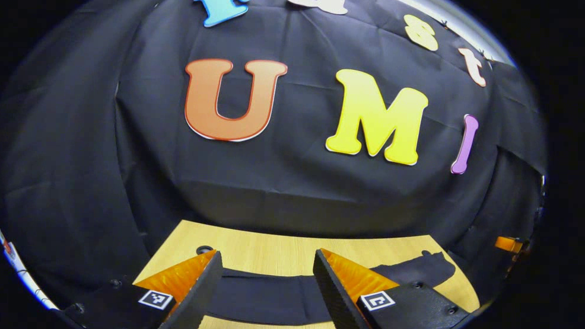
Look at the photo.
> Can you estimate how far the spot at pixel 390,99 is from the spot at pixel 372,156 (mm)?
about 224 mm
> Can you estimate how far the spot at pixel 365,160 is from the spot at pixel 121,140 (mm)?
about 856 mm
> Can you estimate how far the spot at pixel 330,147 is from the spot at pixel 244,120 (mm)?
about 268 mm
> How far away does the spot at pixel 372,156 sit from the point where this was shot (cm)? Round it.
about 58 cm
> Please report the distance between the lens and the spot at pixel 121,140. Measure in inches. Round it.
about 19 in
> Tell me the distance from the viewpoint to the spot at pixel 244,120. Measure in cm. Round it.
about 53 cm
